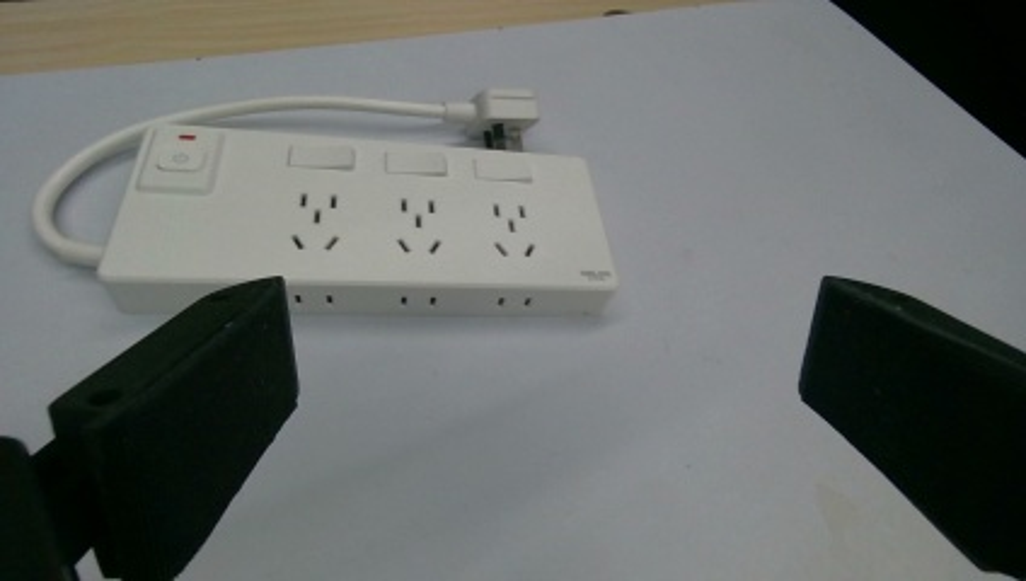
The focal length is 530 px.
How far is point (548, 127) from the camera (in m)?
0.331
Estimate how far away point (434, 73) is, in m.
0.336
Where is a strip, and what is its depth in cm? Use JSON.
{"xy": [364, 238], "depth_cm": 22.7}
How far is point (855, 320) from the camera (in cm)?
8.3
